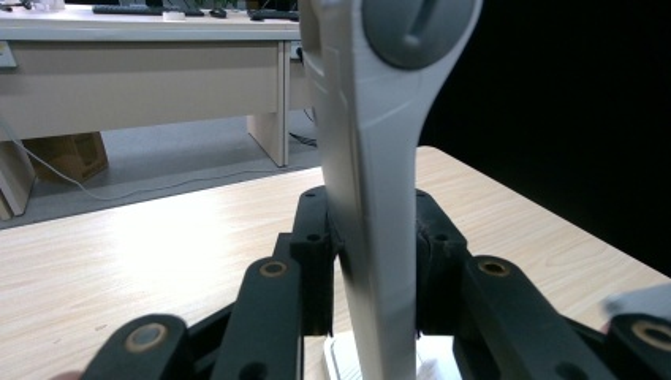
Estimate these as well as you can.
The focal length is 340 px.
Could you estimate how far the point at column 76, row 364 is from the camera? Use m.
I'd estimate 0.283 m.

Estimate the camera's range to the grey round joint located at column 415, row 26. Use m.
That's 0.055 m.

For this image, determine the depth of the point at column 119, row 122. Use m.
It's about 1.463 m away.

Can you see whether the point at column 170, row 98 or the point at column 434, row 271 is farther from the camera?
Looks like the point at column 170, row 98.

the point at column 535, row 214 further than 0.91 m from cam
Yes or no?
no

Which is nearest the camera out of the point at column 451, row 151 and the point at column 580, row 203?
The point at column 580, row 203 sits closer.

